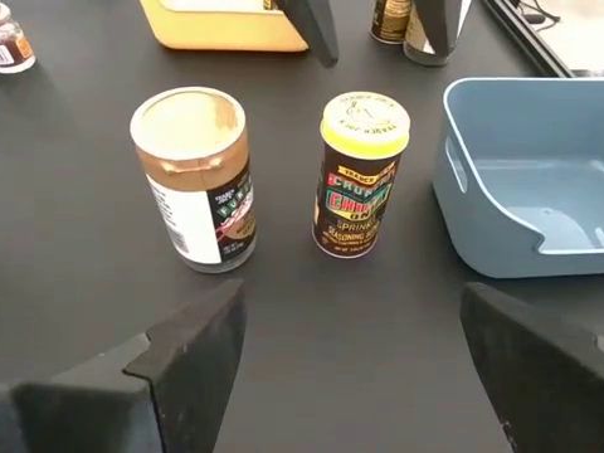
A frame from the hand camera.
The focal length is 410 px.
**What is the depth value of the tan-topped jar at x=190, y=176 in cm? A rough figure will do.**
The tan-topped jar at x=190, y=176 sits about 20 centimeters away.

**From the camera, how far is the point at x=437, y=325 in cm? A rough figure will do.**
It's about 27 centimeters away.

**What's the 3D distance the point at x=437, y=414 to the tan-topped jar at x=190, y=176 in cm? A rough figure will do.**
The distance is about 19 centimeters.

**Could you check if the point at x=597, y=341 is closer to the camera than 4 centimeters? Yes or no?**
no

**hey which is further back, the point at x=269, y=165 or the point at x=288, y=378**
The point at x=269, y=165, I'd say.

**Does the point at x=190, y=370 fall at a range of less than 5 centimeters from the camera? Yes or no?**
no

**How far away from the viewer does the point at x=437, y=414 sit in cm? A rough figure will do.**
About 23 centimeters.

